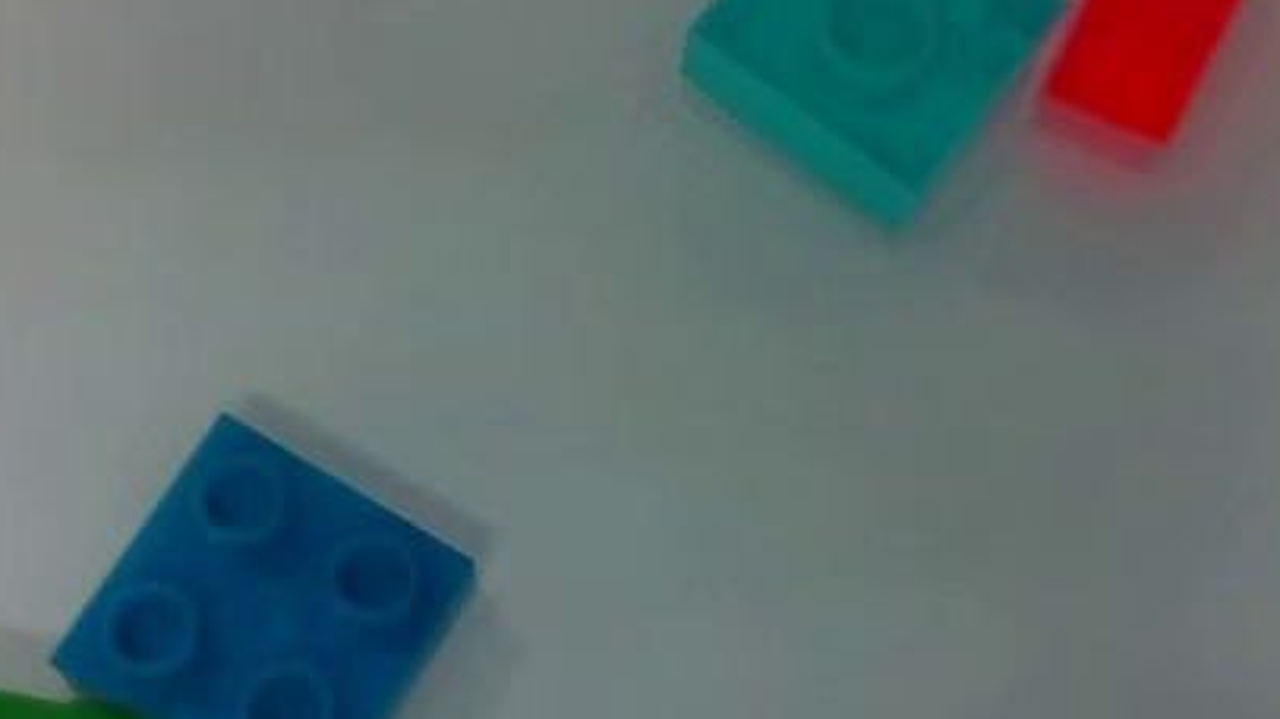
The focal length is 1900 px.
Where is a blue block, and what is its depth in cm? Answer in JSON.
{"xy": [272, 616], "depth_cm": 18.9}
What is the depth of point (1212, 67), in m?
0.23
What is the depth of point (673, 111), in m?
0.22
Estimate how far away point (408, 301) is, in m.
0.21
